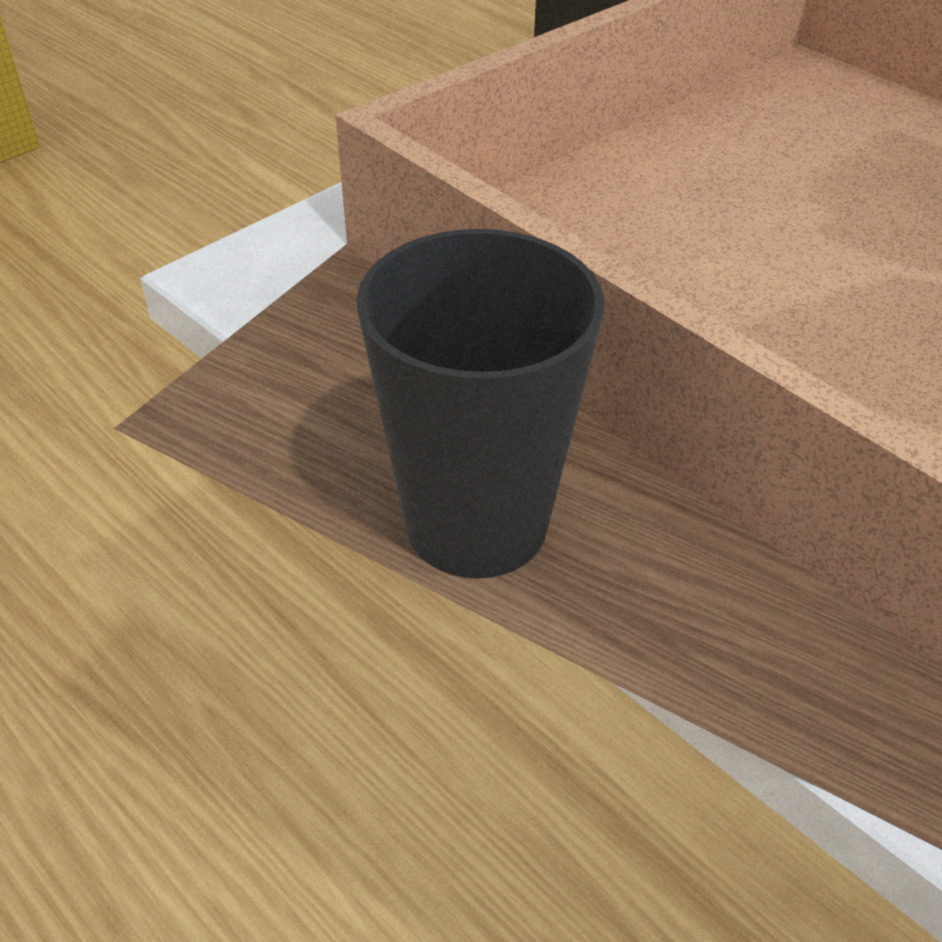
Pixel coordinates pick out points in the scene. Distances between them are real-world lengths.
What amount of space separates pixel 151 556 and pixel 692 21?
89.5 cm

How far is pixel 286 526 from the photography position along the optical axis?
1313 millimetres

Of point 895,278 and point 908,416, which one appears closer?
point 908,416

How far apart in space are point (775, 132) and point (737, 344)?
1.049 ft

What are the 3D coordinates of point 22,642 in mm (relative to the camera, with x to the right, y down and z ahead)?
(-500, 191, 1189)

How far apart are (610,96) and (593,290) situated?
0.327 meters

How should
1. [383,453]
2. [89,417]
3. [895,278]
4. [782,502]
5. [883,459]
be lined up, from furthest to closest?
1. [89,417]
2. [895,278]
3. [383,453]
4. [782,502]
5. [883,459]

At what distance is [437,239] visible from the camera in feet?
1.251

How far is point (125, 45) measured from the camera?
225.4cm

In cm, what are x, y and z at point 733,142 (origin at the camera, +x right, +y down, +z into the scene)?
(16.0, -20.0, 65.2)

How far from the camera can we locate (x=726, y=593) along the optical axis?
1.354ft

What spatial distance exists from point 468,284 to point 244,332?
169 millimetres

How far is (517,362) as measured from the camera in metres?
0.413

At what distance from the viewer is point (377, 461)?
1.516 feet

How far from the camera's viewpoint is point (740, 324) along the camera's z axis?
1.727ft

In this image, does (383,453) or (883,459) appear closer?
(883,459)

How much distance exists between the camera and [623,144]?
0.650m
